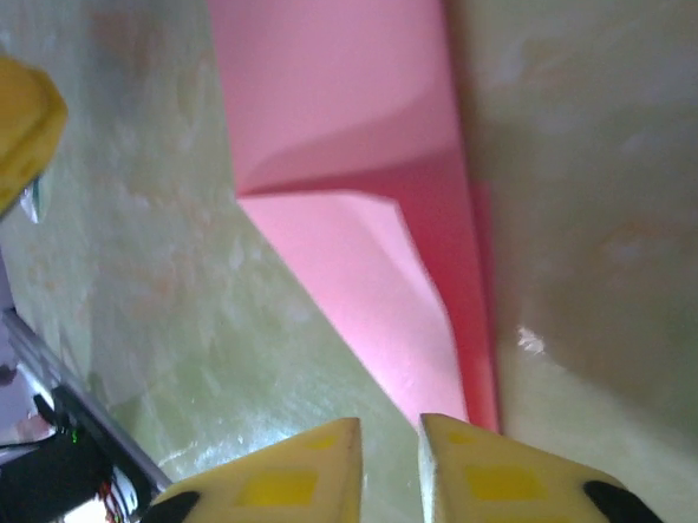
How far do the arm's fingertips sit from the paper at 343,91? about 0.090 m
